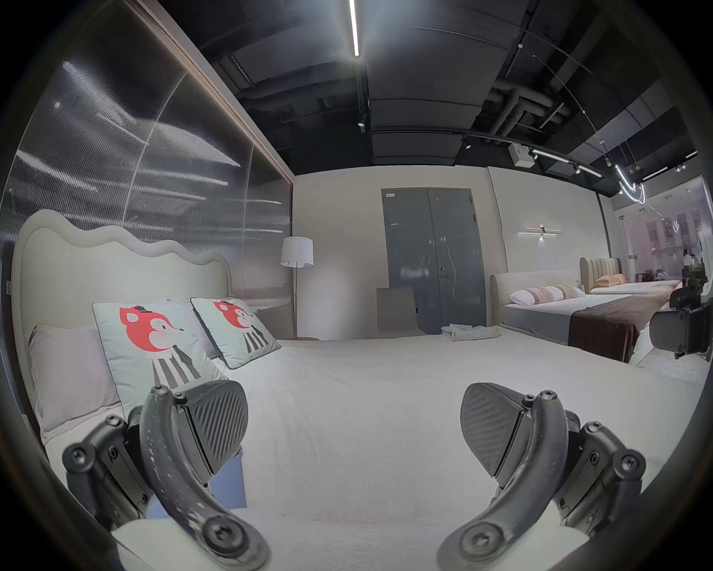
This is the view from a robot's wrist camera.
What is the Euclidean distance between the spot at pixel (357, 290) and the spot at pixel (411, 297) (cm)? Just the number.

103

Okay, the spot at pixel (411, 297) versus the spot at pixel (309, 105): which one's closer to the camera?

spot at pixel (411, 297)

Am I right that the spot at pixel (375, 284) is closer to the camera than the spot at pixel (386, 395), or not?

no

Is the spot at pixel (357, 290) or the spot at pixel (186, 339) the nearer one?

spot at pixel (186, 339)

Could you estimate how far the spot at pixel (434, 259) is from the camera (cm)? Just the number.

288

